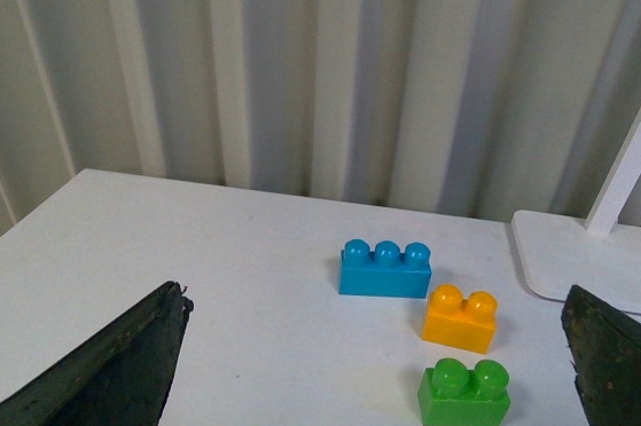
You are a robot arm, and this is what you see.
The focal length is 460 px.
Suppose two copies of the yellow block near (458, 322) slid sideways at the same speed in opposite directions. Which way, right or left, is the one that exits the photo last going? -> left
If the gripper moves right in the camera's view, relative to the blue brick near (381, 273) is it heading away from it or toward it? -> toward it
